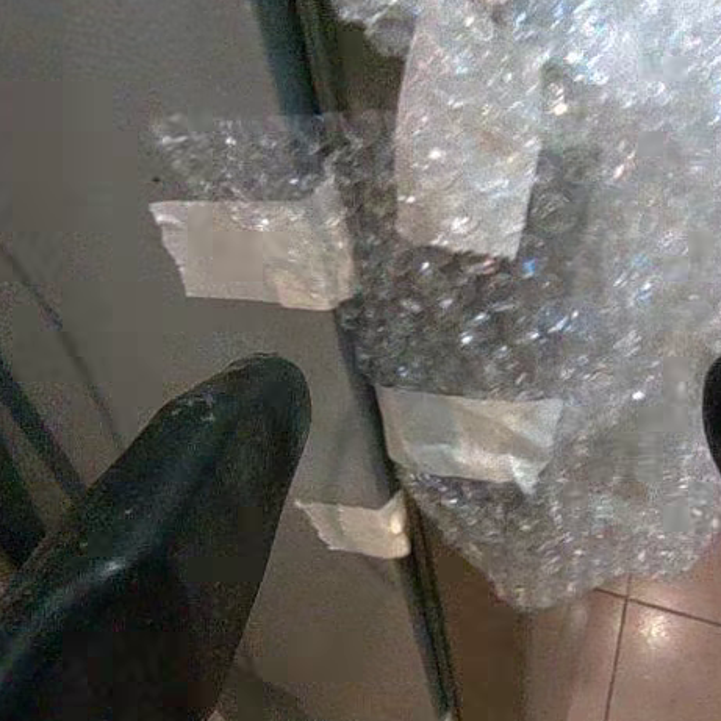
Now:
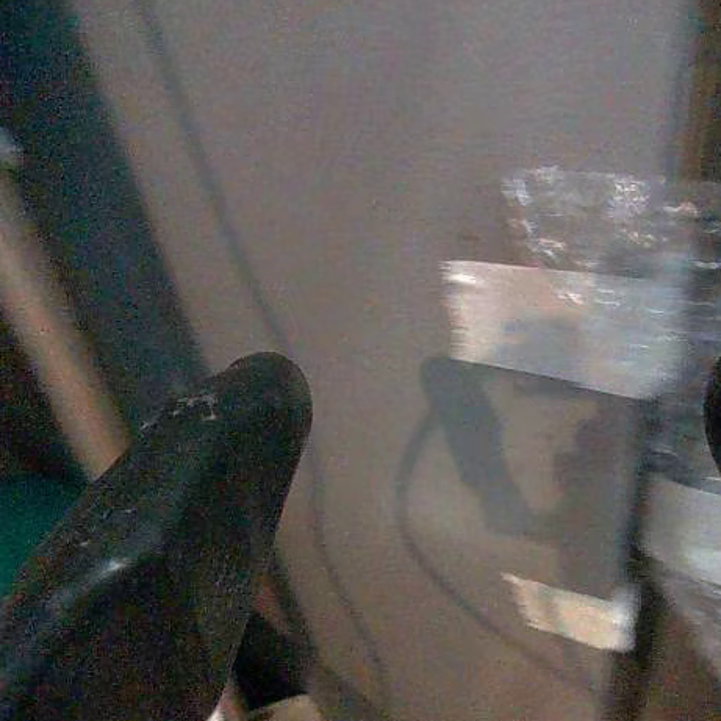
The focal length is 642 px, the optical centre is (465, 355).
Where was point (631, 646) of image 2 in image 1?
[408, 549]
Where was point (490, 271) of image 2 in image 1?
[179, 209]
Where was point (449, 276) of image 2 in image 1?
[157, 217]
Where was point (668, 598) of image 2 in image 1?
[412, 496]
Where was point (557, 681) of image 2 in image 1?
[379, 601]
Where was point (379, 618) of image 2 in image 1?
hidden
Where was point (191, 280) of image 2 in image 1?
out of view
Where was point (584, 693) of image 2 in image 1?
[402, 608]
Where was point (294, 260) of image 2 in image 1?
[34, 217]
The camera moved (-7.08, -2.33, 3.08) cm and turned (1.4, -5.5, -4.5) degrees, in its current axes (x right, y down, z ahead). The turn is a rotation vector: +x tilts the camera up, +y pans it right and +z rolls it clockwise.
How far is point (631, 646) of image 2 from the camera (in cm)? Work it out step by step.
Same point in image 1: (408, 549)
Lens distortion: small
Without the rotation = (408, 549) rotated by (-1.4, 5.5, 4.5) degrees = (454, 563)
Disparity in x = 454 − 631 = -177 px
Pixels from centre = 454 − 465 = -11 px
Depth = (focal length × move right − pixels from centre × move ahead) / disparity = (642 × (-7.08) − (-11) × 3.08) / (-177) = (-4545.36 − (-33.88)) / (-177) = -4511.48 / (-177) = 25.5 cm
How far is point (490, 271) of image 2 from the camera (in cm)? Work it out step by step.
Same point in image 1: (179, 209)
Lens distortion: small
Without the rotation = (179, 209) rotated by (-1.4, 5.5, 4.5) degrees = (262, 212)
Disparity in x = 262 − 490 = -228 px
Pixels from centre = 262 − 465 = -203 px
Depth = (focal length × move right − pixels from centre × move ahead) / disparity = (642 × (-7.08) − (-203) × 3.08) / (-228) = (-4545.36 − (-625.24)) / (-228) = -3920.12 / (-228) = 17.2 cm
